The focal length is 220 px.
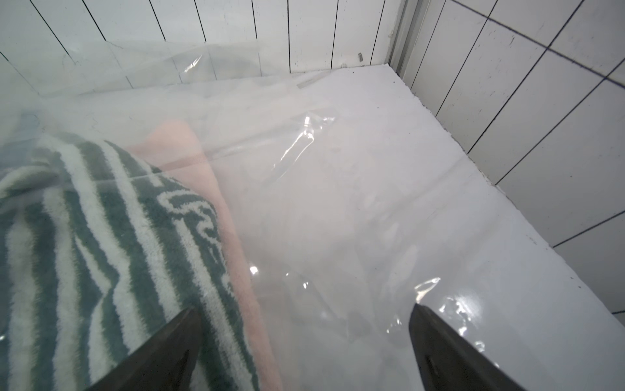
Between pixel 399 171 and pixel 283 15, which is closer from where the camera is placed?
pixel 399 171

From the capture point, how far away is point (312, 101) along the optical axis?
13.25 inches

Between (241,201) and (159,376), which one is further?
(241,201)

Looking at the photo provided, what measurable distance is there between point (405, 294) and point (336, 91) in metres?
0.303

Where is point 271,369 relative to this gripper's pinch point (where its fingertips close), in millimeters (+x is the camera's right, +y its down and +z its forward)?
(-22, 53, 44)

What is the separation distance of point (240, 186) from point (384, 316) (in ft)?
0.546

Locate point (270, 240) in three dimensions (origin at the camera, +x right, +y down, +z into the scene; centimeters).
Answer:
(-3.0, 3.7, 19.1)

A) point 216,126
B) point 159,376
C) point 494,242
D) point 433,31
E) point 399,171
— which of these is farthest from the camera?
point 433,31

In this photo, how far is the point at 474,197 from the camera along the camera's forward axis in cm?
23.4

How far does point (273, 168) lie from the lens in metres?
0.240

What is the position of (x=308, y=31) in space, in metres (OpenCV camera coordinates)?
(0.006, -0.237, 0.340)

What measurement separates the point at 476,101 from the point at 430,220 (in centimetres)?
18.1

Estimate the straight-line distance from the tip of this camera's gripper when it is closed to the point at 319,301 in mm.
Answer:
74

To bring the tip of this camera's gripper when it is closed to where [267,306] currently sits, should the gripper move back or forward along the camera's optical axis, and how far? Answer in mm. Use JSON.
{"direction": "forward", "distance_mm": 66}

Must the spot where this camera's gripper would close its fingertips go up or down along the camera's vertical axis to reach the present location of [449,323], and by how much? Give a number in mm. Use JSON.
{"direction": "down", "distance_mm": 36}

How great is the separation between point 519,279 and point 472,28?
27.6cm

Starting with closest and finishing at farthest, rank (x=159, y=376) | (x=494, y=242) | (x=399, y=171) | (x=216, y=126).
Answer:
1. (x=159, y=376)
2. (x=494, y=242)
3. (x=399, y=171)
4. (x=216, y=126)

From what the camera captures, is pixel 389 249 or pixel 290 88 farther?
pixel 290 88

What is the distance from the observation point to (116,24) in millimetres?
294

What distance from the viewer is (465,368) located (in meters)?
0.064

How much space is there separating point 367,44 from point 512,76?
21.4cm

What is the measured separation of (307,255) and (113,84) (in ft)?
1.275

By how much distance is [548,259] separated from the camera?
193 mm

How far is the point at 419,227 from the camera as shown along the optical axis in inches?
8.06

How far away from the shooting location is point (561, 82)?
20.0 cm

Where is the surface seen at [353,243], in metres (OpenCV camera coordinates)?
(0.043, 0.040, 0.192)

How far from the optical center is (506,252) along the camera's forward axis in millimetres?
195
